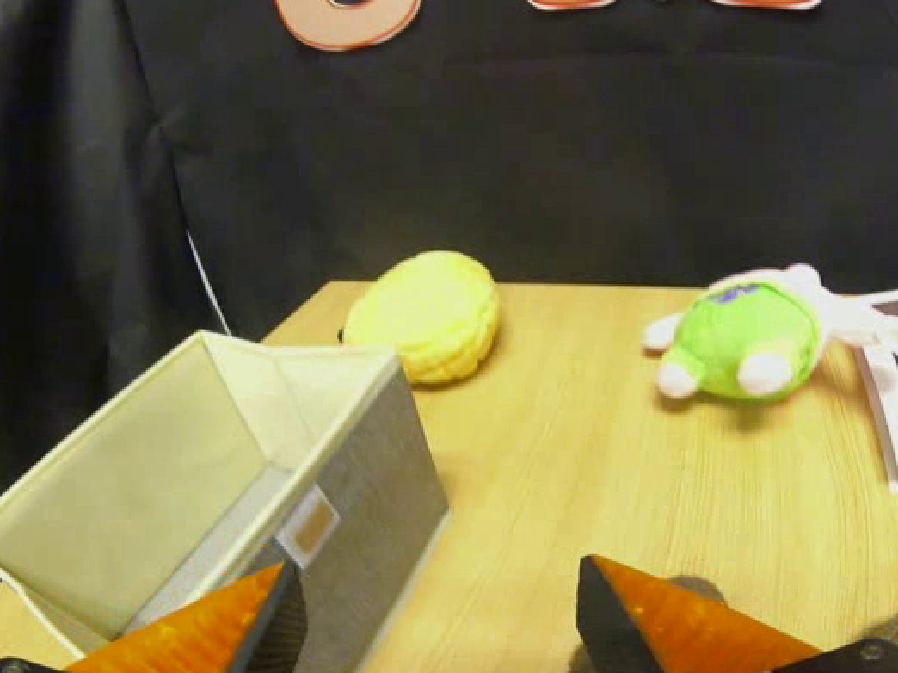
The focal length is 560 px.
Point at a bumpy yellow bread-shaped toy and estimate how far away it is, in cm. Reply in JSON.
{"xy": [424, 315], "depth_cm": 51.8}
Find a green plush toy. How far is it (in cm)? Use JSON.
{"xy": [759, 324], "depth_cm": 36.6}
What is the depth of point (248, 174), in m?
0.92
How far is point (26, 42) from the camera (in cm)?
64.1
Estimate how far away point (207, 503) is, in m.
0.39
